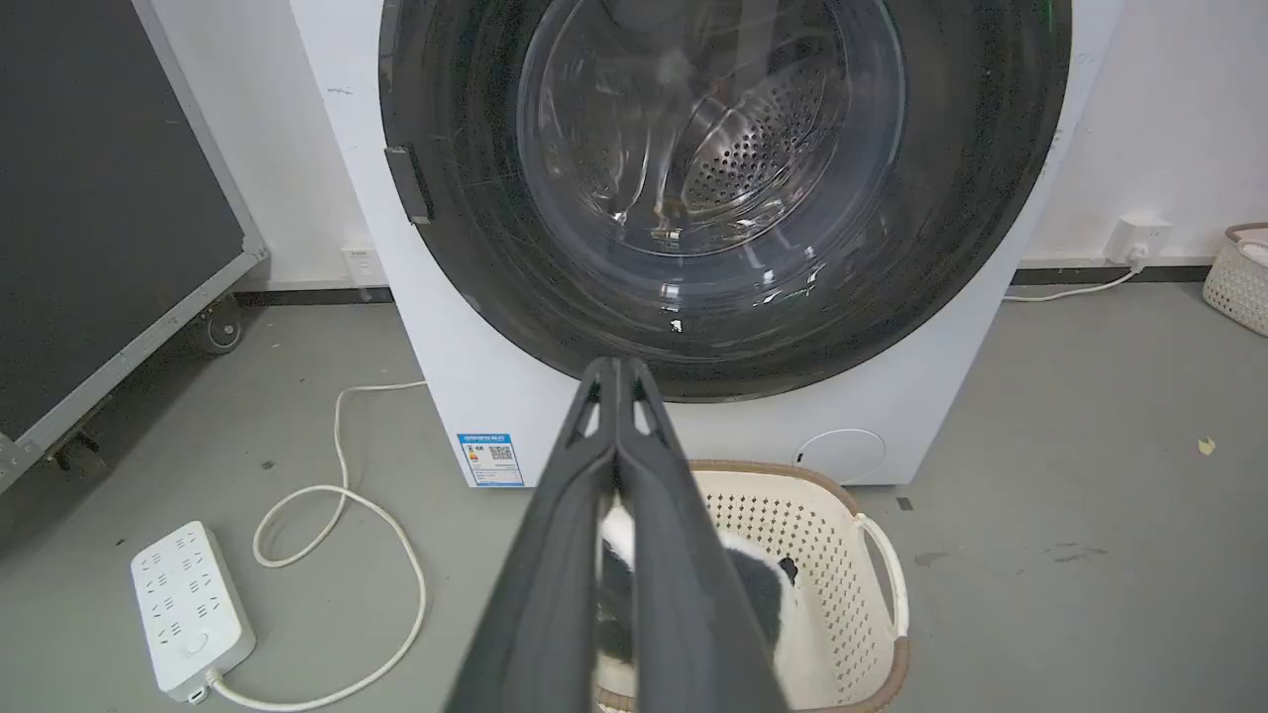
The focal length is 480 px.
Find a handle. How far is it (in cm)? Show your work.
Pixel: (408, 183)
Edges: (397, 146), (424, 224)
Size in the image = √((424 − 397)² + (224 − 146)²) = 83 px
True size ≈ 6.0 cm
Depth = focal length × true size ÷ size in the image = 480 × 6.0 ÷ 83 = 34.7 cm
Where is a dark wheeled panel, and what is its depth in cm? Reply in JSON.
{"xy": [110, 228], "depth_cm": 75.0}
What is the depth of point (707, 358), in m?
0.465
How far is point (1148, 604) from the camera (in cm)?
52.2
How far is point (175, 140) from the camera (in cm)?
85.3
